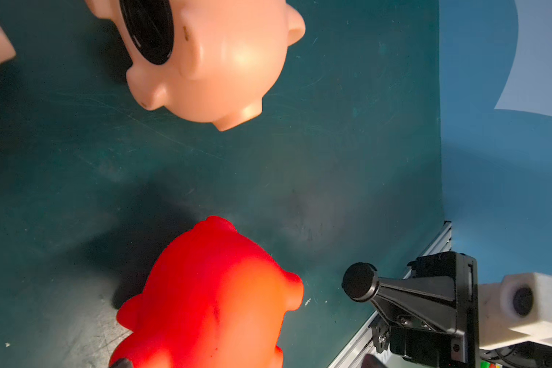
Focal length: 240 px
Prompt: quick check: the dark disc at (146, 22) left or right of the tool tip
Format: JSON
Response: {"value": "left"}

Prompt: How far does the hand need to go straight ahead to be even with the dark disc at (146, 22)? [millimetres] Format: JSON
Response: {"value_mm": 99}

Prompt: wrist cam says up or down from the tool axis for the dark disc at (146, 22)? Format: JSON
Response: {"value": "up"}

